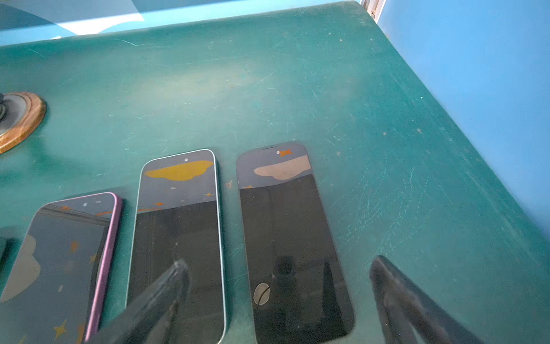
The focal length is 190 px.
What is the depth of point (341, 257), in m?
0.155
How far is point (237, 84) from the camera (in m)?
0.251
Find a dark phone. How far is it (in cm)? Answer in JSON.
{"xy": [302, 310], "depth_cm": 13.8}
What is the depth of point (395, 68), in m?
0.261
